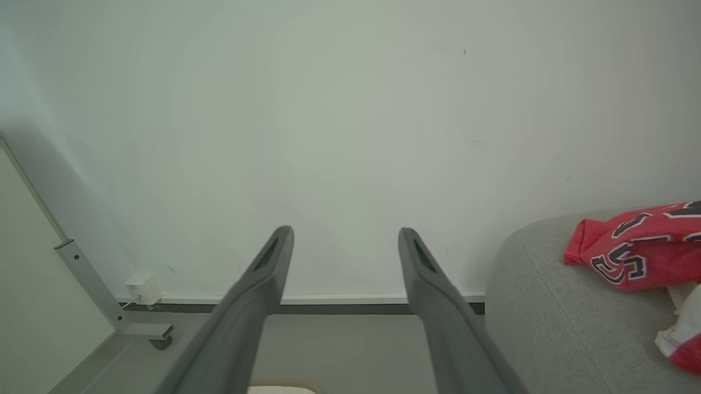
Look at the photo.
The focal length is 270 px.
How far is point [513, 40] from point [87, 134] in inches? approx. 38.9 inches
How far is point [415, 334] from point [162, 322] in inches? approx. 32.6 inches
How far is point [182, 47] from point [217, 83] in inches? approx. 3.7 inches
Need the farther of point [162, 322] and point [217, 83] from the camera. point [162, 322]
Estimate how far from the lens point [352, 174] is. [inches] approx. 22.7 inches
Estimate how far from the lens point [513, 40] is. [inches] approx. 16.3 inches
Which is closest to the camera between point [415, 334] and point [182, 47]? point [182, 47]
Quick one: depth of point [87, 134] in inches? approx. 26.4 inches
